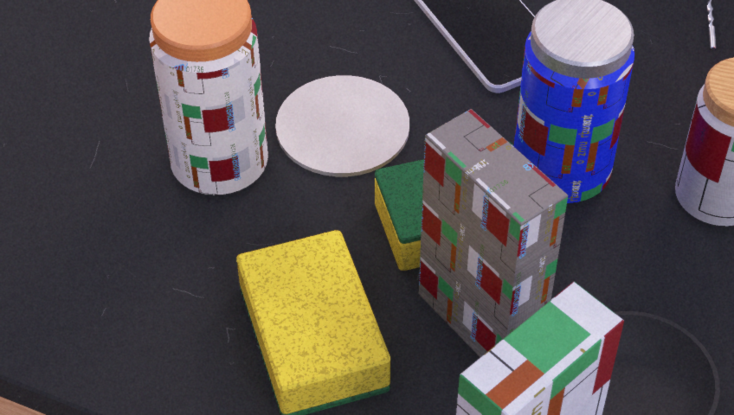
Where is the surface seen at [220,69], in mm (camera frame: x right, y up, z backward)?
(-97, 92, -928)

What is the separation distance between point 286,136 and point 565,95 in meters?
0.233

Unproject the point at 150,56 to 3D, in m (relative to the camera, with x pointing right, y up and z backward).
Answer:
(-0.174, 0.121, -1.124)

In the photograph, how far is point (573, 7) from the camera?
947 mm

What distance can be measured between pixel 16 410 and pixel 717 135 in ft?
4.164

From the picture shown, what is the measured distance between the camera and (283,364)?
890 millimetres

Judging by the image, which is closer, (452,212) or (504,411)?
(504,411)

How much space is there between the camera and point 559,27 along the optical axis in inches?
36.81

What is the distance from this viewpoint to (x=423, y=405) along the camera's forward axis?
0.914 metres

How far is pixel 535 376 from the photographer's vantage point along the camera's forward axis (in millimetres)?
738

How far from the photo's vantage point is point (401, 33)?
1140 millimetres

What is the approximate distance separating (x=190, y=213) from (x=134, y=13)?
0.225 metres

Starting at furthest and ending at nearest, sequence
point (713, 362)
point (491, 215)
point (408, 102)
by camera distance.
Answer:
1. point (408, 102)
2. point (713, 362)
3. point (491, 215)

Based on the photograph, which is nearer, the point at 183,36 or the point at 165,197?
the point at 183,36

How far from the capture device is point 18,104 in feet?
3.579

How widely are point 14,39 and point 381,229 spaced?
35.8 cm

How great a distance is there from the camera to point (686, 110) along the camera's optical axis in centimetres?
108.3
